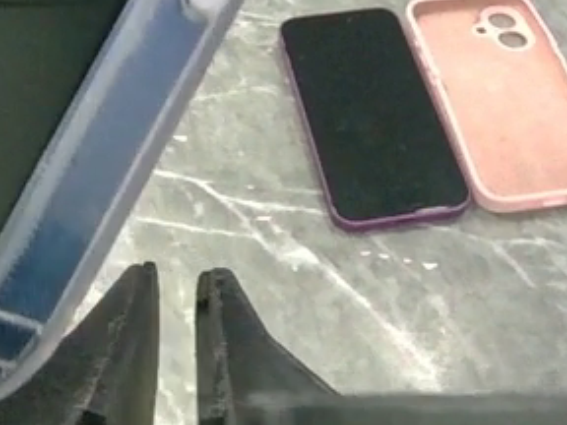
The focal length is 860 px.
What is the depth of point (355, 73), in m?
0.474
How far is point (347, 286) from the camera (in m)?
0.398
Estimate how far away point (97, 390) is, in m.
0.096
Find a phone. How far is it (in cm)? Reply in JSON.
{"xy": [384, 160], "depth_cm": 43.5}
